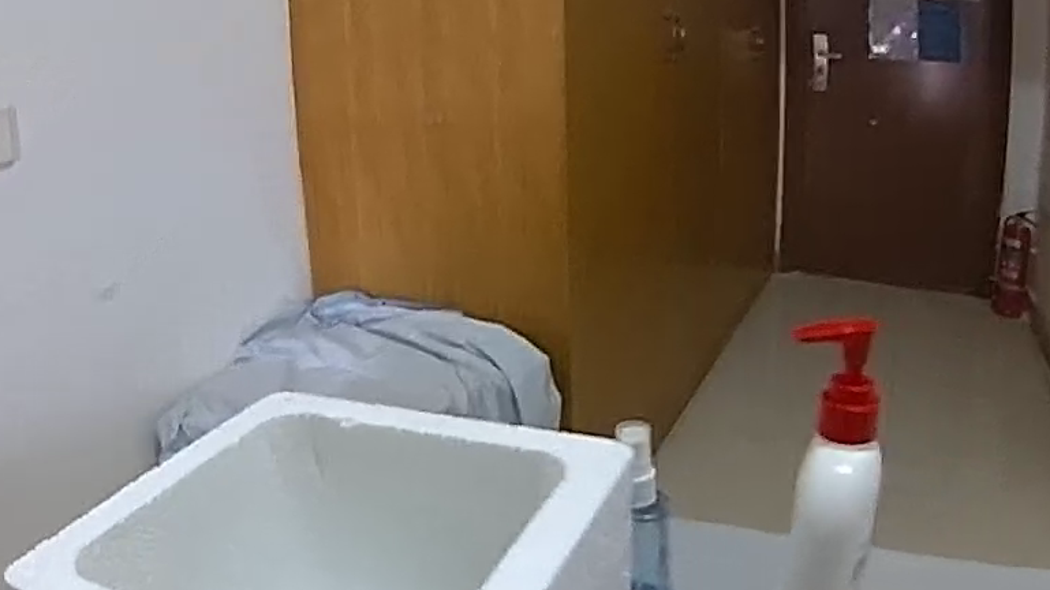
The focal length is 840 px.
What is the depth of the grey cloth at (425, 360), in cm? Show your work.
Actual size ~ 61.5 cm
Endpoints: (208, 377), (543, 352)
Apparent size = sqrt((543 - 208)**2 + (377 - 352)**2) = 336 px
Depth = focal length * actual size / apparent size = 840 * 61.5 / 336 = 153.8 cm
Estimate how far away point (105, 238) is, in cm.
119.9
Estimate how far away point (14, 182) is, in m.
1.016
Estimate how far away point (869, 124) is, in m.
3.406
